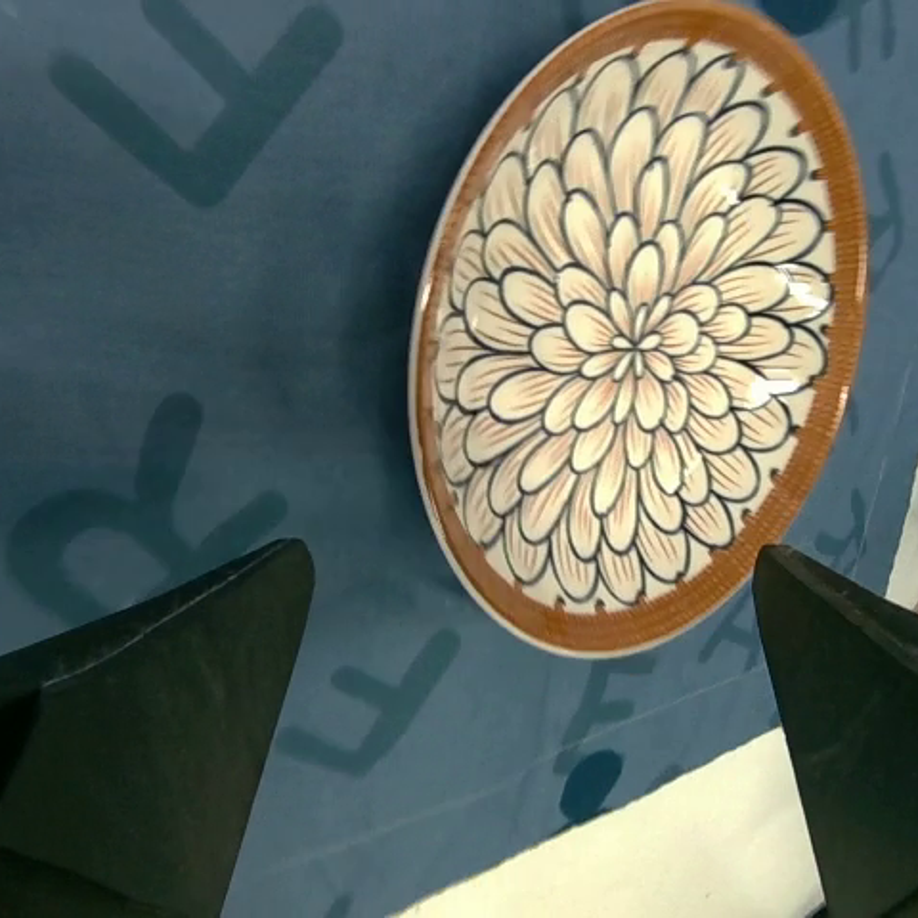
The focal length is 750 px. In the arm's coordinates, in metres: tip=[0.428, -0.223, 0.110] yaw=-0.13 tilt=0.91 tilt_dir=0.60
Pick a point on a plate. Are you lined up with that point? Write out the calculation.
Plate: at (637, 335)
Spot straight below the gripper: (339, 463)
Offset right in the picture ≈ 0.108 m
Offset up in the picture ≈ 0.025 m
Picture right, in the arm's axes = (cos(yaw), sin(yaw)) = (cos(-0.13), sin(-0.13)) = (0.992, -0.130)
Picture up, in the arm's axes = (-sin(yaw), cos(yaw)) = (0.130, 0.992)
Move = offset right × picture right + offset up × picture up = 0.108 × (0.992, -0.130) + 0.025 × (0.130, 0.992) = (0.110, 0.011) m
Target = tip + move = (0.428, -0.223) + (0.110, 0.011) = (0.538, -0.212) m
Distance to move = √(0.110² + 0.011²) = 0.111 m
Lined up (within 0.02 m)? 0.111 ≥ 0.02, so no
